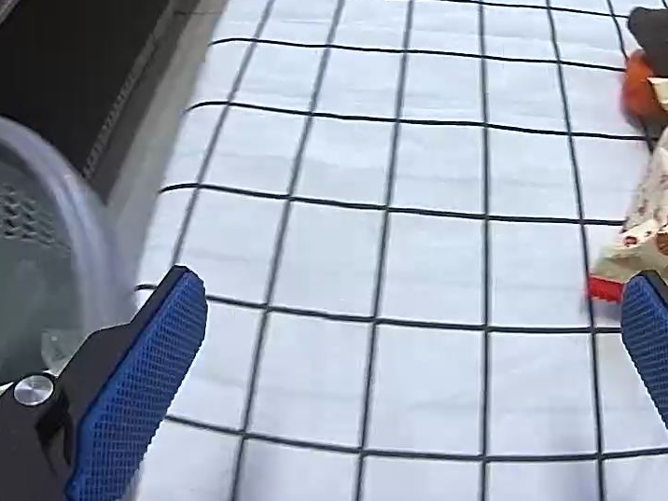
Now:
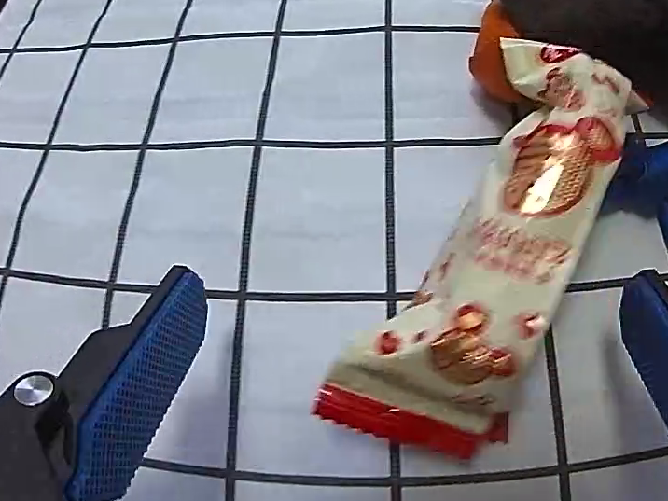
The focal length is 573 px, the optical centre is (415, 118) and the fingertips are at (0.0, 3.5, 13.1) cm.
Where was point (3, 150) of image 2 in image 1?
[266, 113]
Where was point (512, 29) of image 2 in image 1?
[650, 71]
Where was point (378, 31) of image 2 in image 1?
[551, 63]
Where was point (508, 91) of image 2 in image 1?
[653, 108]
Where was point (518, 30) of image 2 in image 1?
[654, 72]
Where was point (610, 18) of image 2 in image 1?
out of view
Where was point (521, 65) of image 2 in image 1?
[665, 92]
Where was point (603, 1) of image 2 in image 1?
out of view
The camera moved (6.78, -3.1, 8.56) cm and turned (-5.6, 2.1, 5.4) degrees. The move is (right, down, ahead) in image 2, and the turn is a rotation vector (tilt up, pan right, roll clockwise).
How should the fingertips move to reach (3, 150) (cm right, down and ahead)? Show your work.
Match in image 1: (266, 113)
Lens distortion: too large to triangulate
Estimated depth ≈ 16.3 cm
Right of the camera ≈ -14.5 cm
Down from the camera ≈ 1.1 cm
Offset = (right, down, depth) - fingertips = (-14.5, 1.1, 16.3) - (0.0, 3.5, 13.1) = (-14.5, -2.4, 3.2) cm
Is that point where the fingertips would close? no
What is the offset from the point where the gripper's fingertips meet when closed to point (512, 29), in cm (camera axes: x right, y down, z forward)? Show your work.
Match in image 1: (650, 71)
Lens distortion: too large to triangulate
Estimated depth ≈ 16.5 cm
Right of the camera = (x - centre x) · depth / focal length = (512 - 415) · 16.5 / 573 = 2.8 cm
Down from the camera = (y - centre y) · depth / focal length = (29 - 118) · 16.5 / 573 = -2.6 cm
Offset = (right, down, depth) - fingertips = (2.8, -2.6, 16.5) - (0.0, 3.5, 13.1) = (2.8, -6.1, 3.4) cm
Is that point where the fingertips would close? no
